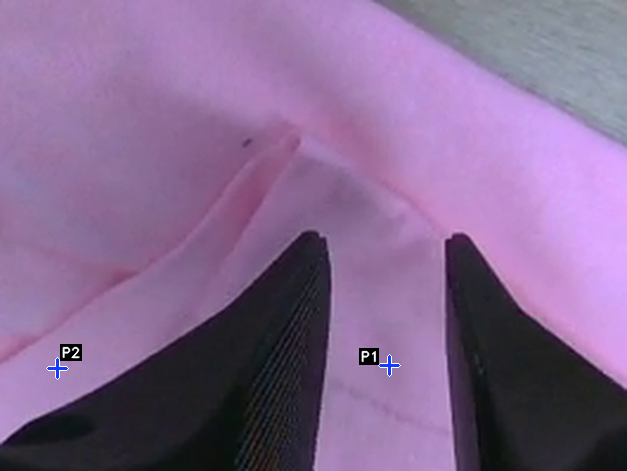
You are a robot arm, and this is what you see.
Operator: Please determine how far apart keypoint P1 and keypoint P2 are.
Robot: 0.062m
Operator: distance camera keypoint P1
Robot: 0.187m
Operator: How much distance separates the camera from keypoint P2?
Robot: 0.176m
